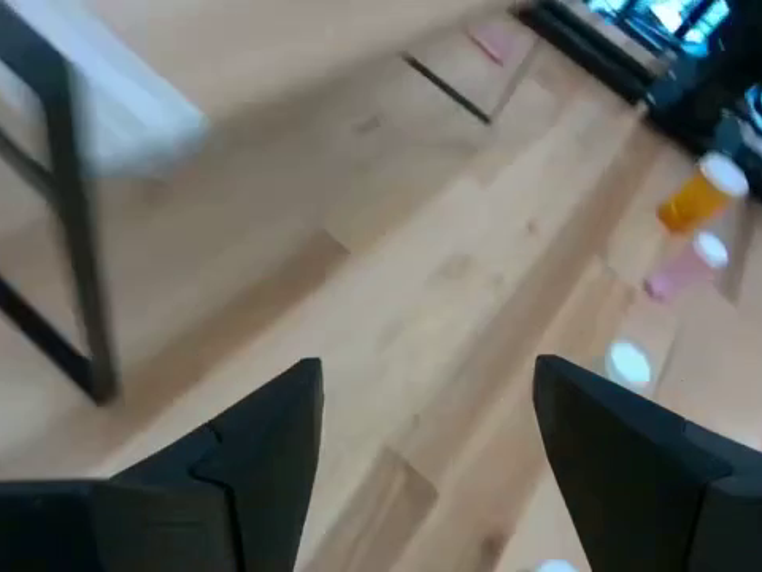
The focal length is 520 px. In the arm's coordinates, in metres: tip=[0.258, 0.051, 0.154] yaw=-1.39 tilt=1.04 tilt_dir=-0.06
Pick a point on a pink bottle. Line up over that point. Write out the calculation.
Pink bottle: at (702, 259)
Where the gripper would land: (269, 537)
Offset right in the picture ~ 0.292 m
Offset up in the picture ~ 0.204 m
Picture right, in the arm's axes = (cos(yaw), sin(yaw)) = (cos(-1.39), sin(-1.39)) = (0.180, -0.984)
Picture up, in the arm's axes = (-sin(yaw), cos(yaw)) = (0.984, 0.180)
Move = offset right * picture right + offset up * picture up = 0.292 * (0.180, -0.984) + 0.204 * (0.984, 0.180) = (0.253, -0.251) m
Goal = tip + move = (0.258, 0.051) + (0.253, -0.251) = (0.511, -0.200) m
Length of the move = sqrt(0.253**2 + (-0.251)**2) = 0.356 m
Lined up before the move (within 0.02 m)? 0.356 >= 0.02, so no
